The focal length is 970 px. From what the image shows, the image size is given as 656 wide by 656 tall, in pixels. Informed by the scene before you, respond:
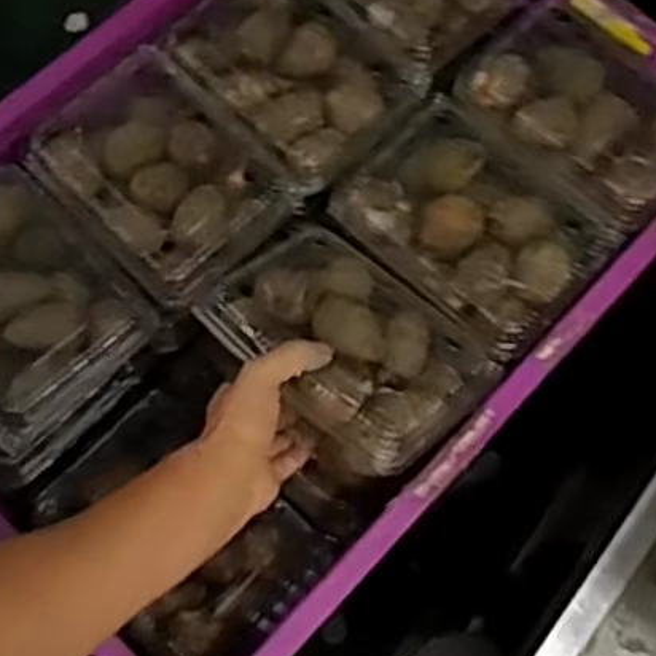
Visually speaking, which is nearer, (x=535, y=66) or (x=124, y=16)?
(x=124, y=16)

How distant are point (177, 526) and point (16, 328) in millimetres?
204

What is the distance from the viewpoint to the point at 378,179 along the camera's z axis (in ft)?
2.251

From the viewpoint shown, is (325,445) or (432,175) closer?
(325,445)

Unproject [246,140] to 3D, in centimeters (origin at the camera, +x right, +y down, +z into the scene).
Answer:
(-5.8, -13.3, 68.4)

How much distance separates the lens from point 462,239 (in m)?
0.682

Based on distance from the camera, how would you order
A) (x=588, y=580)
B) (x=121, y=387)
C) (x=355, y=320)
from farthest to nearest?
(x=121, y=387)
(x=355, y=320)
(x=588, y=580)

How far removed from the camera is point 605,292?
67.3 centimetres

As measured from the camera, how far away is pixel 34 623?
42.3 cm

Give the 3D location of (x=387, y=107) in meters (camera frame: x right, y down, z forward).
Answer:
(0.042, -0.158, 0.696)

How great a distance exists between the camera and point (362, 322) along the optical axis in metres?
0.625

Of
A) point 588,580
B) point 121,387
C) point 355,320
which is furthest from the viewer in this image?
point 121,387

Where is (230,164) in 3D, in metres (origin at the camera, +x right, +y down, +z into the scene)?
(-0.069, -0.115, 0.680)

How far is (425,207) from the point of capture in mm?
691

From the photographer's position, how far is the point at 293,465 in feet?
2.073

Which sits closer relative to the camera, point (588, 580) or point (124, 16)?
point (588, 580)

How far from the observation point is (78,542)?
1.535ft

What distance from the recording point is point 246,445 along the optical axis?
546mm

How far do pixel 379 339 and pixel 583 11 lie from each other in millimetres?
315

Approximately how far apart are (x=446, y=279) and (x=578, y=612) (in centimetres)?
22.7

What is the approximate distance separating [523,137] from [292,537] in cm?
32.6

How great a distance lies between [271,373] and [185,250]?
129 millimetres

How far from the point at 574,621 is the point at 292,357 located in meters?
0.214
